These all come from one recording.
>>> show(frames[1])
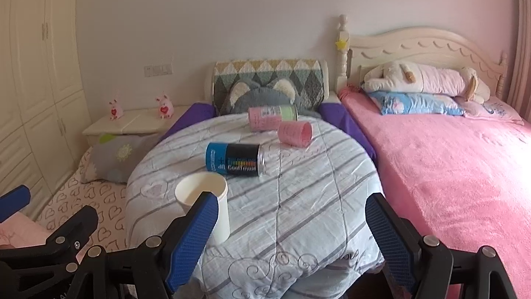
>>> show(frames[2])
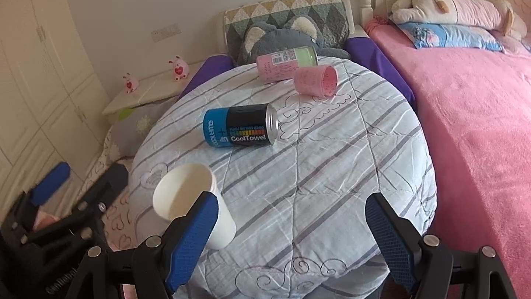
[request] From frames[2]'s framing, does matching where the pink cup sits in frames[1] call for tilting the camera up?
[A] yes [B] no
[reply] [A]
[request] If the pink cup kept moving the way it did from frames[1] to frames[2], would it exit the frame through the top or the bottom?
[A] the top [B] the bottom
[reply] [A]
